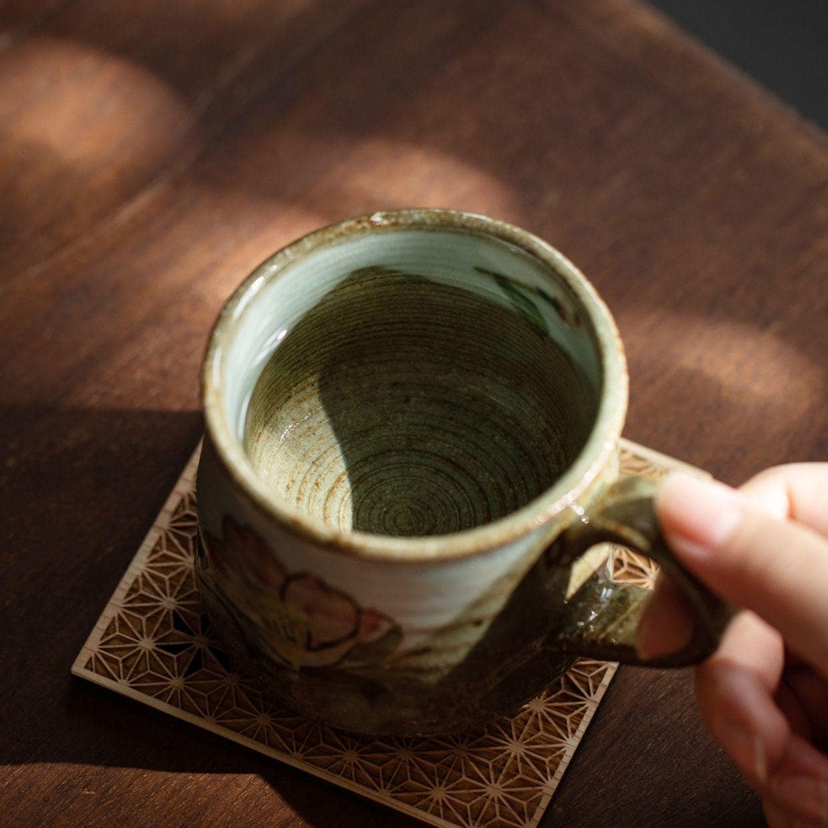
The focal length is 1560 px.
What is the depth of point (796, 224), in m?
0.464
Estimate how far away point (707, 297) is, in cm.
45.0
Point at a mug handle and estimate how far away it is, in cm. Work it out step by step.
Location: (630, 599)
Edge pixels: (602, 497), (659, 666)
Size in pixels = sqrt((659 - 602)^2 + (666 - 497)^2) = 178 px
True size ≈ 3.5 cm
Distance = focal length * true size / size in pixels = 1560 * 3.5 / 178 = 30.7 cm
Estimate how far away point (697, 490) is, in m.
0.302
